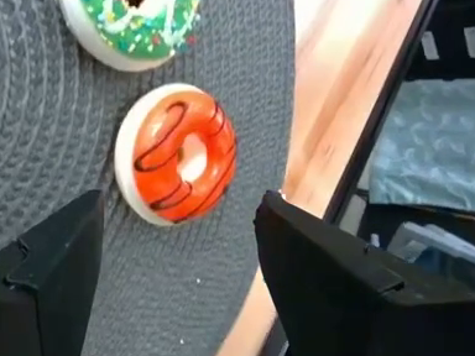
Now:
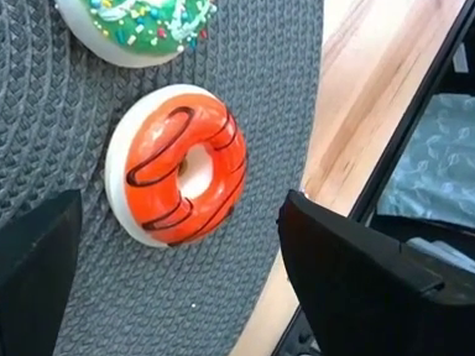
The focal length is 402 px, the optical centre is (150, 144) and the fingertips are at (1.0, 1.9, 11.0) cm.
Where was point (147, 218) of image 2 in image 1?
[154, 198]
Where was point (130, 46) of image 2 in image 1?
[131, 53]
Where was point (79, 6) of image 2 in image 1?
[88, 23]
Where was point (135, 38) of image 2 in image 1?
[134, 47]
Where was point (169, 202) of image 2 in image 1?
[171, 184]
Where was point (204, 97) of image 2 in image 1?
[195, 92]
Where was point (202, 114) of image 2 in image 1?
[194, 107]
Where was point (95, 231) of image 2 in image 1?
[109, 216]
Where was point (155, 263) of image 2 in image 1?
[162, 242]
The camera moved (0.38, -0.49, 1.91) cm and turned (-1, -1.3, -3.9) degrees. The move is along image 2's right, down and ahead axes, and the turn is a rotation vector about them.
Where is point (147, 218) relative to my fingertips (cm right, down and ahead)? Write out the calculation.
Same point in image 1: (154, 198)
Lens distortion: small
Without the rotation = (154, 198) rotated by (1, 1.3, 3.9) degrees = (160, 191)
Parallax in y = 191 - 218 = -27 px
Pixels from centre = 191 - 144 = 47 px
Depth = (focal length × move down - pixels from centre × move ahead) / parallax = (402 × (-0.49) - 47 × 1.91) / (-27) = (-196.98 - 89.77) / (-27) = -286.75 / (-27) = 10.6 cm
Right of the camera = (x - centre x) × depth / focal length = (147 - 150) × 10.6 / 402 = -0.1 cm
Down from the camera = (y - centre y) × depth / focal length = (218 - 144) × 10.6 / 402 = 2.0 cm
Offset = (right, down, depth) - fingertips = (-0.1, 2.0, 10.6) - (1.0, 1.9, 11.0) = (-1.1, 0.1, -0.4) cm
Would the fingertips close on that exact spot? yes
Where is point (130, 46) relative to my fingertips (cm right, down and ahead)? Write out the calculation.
Same point in image 1: (131, 53)
Lens distortion: small
Without the rotation = (131, 53) rotated by (1, 1.3, 3.9) degrees = (147, 45)
Parallax in x = 147 - 130 = 17 px
Pixels from centre = 147 - 150 = -3 px
Depth = (focal length × move right - pixels from centre × move ahead) / parallax = (402 × 0.38 - (-3) × 1.91) / 17 = (152.76 - (-5.73)) / 17 = 158.49 / 17 = 9.3 cm
Right of the camera = (x - centre x) × depth / focal length = (130 - 150) × 9.3 / 402 = -0.5 cm
Down from the camera = (y - centre y) × depth / focal length = (46 - 144) × 9.3 / 402 = -2.3 cm
Offset = (right, down, depth) - fingertips = (-0.5, -2.3, 9.3) - (1.0, 1.9, 11.0) = (-1.5, -4.2, -1.7) cm
Would the fingertips close on that exact spot? no
